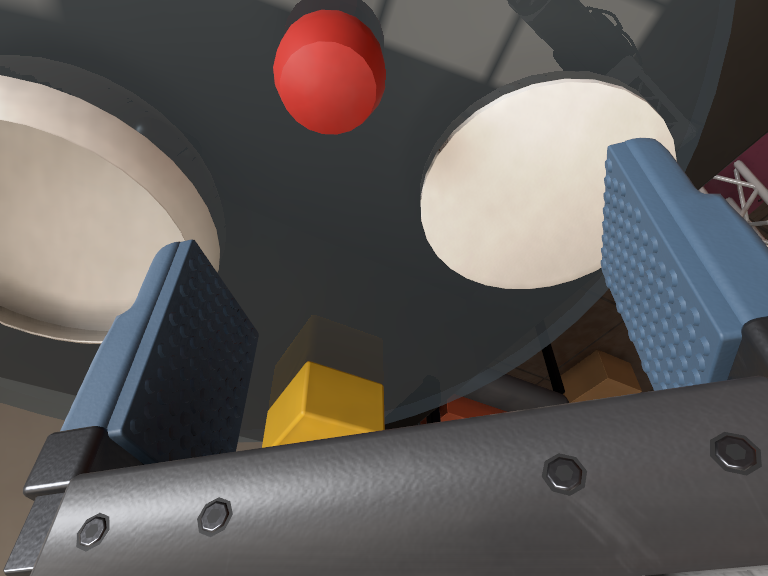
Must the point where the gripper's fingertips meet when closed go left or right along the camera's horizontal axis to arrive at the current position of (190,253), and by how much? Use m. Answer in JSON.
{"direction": "left", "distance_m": 0.051}

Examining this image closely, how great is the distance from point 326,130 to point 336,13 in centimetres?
8.8

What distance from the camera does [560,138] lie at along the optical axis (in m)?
0.49

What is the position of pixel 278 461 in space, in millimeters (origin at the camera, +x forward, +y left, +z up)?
(70, 14, -23)

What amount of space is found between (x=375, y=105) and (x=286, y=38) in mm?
85

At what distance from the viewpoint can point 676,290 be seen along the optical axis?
0.284 feet

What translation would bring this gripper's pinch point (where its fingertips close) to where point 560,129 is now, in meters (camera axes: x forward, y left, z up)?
(0.355, -0.158, 0.138)

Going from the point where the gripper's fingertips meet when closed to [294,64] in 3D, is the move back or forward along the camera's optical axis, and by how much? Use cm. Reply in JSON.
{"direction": "forward", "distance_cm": 26.5}

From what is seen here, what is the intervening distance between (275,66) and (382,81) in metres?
0.09

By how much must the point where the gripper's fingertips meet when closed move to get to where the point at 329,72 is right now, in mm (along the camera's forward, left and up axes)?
(263, 46, 153)

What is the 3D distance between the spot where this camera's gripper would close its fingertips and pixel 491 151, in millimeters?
402

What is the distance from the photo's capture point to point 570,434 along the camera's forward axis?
2.44 inches

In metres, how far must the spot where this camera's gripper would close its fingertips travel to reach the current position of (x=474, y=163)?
0.41

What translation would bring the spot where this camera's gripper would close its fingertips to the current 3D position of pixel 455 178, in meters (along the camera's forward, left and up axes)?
(0.392, -0.066, 0.101)

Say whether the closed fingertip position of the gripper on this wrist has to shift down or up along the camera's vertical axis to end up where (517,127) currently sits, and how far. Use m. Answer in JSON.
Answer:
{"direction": "up", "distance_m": 0.140}

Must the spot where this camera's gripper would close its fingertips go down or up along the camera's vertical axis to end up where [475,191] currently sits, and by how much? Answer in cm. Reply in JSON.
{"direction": "up", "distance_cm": 9.0}

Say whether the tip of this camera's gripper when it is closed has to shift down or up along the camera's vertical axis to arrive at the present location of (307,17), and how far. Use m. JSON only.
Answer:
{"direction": "up", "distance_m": 0.202}

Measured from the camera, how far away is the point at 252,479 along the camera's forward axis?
0.07 metres

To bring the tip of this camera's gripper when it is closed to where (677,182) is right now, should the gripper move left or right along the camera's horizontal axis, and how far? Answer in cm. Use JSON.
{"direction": "right", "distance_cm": 4.8}

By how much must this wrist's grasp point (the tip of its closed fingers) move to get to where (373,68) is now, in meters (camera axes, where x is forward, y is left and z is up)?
(0.274, 0.013, 0.161)
